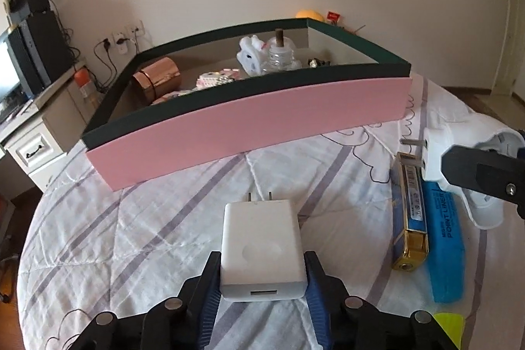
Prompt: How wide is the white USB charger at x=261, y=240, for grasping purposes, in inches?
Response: 1.5 inches

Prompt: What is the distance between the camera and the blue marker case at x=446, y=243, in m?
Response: 0.102 meters

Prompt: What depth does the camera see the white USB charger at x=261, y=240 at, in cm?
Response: 11.1 centimeters

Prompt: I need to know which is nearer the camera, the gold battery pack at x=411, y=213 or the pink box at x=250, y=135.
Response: the gold battery pack

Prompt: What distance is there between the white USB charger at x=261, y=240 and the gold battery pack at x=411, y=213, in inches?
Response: 3.3 inches

